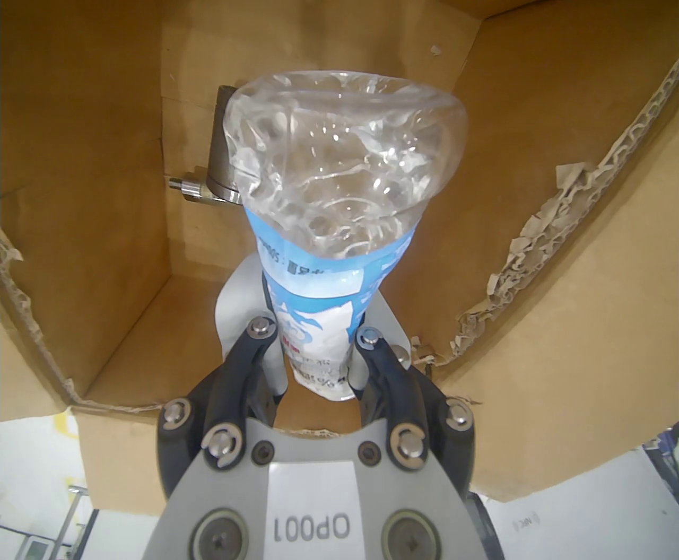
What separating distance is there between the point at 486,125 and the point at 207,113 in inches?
8.02

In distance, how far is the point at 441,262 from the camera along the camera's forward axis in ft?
0.540

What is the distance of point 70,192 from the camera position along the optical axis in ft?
0.423

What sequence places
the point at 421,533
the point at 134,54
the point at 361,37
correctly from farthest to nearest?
the point at 361,37
the point at 134,54
the point at 421,533

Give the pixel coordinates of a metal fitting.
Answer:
(215, 164)

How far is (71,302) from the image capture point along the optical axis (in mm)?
144

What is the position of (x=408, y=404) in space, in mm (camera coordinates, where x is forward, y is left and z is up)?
(74, -25, -38)

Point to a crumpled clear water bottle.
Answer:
[339,175]

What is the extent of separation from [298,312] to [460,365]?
10.5cm

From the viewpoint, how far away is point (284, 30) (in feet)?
0.560

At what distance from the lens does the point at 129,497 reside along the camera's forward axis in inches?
7.61

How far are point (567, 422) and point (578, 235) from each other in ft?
0.374

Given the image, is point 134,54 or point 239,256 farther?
point 239,256

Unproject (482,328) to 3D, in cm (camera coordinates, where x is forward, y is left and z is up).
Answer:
(12.9, -8.3, -2.7)

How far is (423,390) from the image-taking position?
8.5cm

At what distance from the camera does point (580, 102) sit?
0.093 metres

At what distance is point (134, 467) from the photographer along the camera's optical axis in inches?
7.43

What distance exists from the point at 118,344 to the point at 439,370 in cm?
24.3

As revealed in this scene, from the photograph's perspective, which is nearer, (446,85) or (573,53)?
(573,53)
